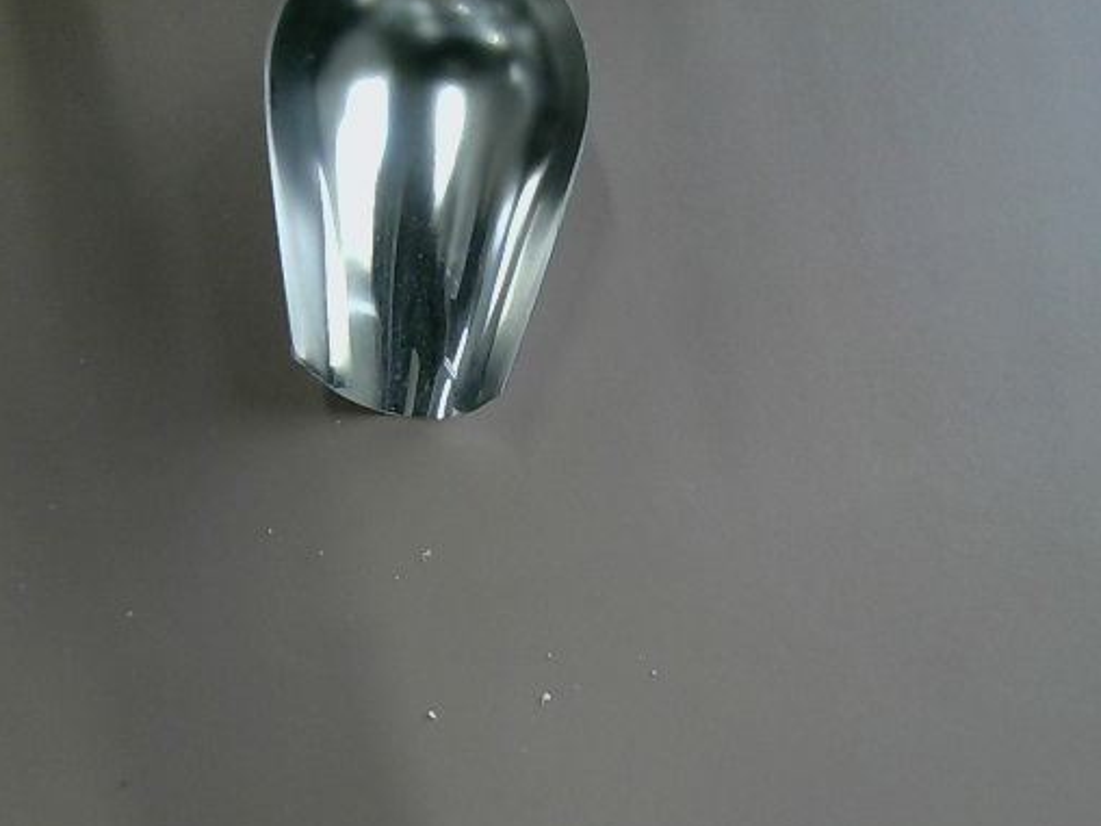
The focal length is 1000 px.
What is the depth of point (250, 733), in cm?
33.7
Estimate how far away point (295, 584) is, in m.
0.336
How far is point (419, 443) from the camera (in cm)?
33.7
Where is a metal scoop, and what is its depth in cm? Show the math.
Pixel: (428, 109)
Endpoints: (276, 203), (564, 203)
Size in the image = 564 - 276 = 288 px
True size: about 8.6 cm
Depth = focal length * true size / size in the image = 1000 * 8.6 / 288 = 29.9 cm
